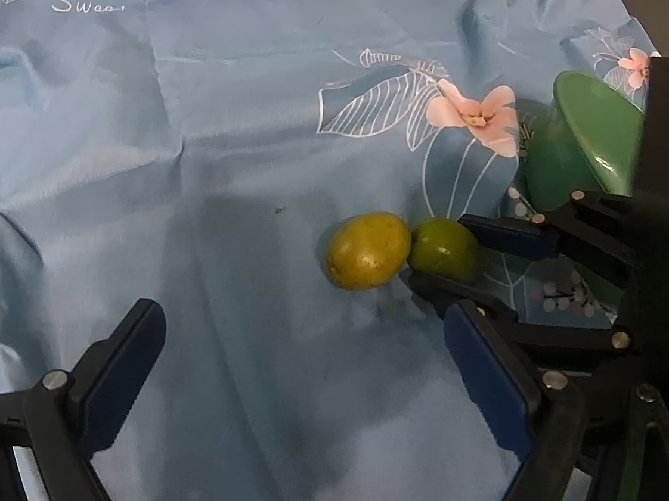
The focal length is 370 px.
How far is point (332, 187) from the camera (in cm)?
21.4
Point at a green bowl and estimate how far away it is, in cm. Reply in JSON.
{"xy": [584, 118], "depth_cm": 24.4}
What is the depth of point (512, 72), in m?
0.36
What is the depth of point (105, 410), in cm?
6.6
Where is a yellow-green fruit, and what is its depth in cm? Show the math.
Position in the image: (369, 247)
Edge pixels: (327, 251), (409, 251)
Apparent span = 409 - 327 = 82 px
Real span ~ 4.0 cm
Distance from the camera = focal length * real span / apparent span = 370 * 4.0 / 82 = 18.0 cm
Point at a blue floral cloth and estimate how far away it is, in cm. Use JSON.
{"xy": [157, 108], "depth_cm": 20.5}
